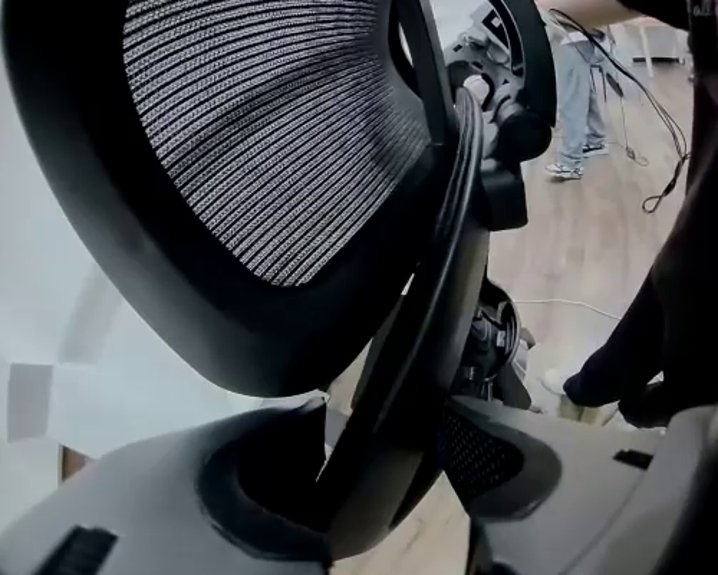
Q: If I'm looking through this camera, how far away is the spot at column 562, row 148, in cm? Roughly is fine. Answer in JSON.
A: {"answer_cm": 111}
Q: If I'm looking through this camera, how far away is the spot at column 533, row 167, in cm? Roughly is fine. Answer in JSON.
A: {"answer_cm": 124}
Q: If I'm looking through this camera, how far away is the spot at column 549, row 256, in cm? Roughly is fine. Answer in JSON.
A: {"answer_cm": 92}
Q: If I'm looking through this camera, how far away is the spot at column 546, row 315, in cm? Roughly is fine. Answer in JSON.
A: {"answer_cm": 81}
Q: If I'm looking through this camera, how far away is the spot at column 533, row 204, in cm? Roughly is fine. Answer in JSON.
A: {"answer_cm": 112}
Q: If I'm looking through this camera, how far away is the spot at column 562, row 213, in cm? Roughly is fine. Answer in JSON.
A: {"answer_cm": 95}
